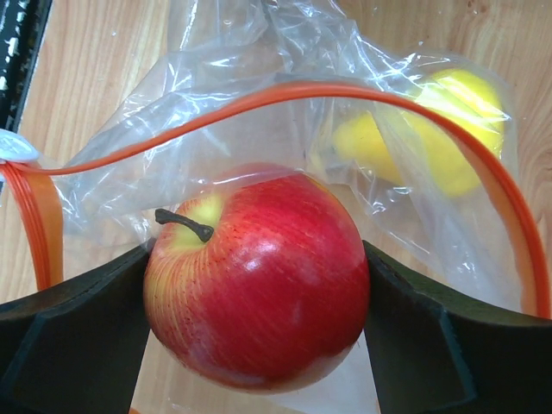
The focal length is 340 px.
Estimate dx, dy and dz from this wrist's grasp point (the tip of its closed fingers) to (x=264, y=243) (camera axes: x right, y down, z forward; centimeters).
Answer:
(0.4, -0.9, -5.4)

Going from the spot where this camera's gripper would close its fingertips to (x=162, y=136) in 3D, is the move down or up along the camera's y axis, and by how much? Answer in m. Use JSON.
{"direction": "up", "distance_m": 0.061}

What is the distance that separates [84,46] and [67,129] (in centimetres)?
5.3

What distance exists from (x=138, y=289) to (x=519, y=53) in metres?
0.302

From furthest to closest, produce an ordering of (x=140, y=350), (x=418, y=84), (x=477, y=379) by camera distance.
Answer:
1. (x=418, y=84)
2. (x=140, y=350)
3. (x=477, y=379)

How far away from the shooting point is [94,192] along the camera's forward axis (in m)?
0.198

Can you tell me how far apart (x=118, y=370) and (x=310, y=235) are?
0.240 ft

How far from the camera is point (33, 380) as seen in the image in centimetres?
6.7

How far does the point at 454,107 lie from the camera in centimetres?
22.7

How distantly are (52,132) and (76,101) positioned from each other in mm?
23

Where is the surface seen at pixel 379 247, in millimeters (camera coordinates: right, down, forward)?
(72, 29, 226)

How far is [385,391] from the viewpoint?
10.8 centimetres

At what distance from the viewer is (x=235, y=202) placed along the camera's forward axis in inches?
4.27

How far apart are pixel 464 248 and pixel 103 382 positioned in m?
0.241

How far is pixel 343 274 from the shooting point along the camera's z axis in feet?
0.329

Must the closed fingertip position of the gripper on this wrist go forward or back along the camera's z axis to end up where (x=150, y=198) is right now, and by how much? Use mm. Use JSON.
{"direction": "forward", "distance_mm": 52}

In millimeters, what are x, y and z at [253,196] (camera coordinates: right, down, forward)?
(-7, -3, 107)

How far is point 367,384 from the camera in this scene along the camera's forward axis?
0.223 meters

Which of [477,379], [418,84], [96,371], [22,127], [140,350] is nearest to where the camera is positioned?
[477,379]

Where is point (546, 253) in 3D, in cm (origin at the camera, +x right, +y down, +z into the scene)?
(20.8, 3.7, 25.3)

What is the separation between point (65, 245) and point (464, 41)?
0.987 ft

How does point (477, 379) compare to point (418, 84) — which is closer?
point (477, 379)

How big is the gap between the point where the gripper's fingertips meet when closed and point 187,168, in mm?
84

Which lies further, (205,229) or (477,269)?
(477,269)

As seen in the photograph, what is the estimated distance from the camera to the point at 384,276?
0.353 feet

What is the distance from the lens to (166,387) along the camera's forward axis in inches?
8.01

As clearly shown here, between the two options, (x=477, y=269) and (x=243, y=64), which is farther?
(x=477, y=269)
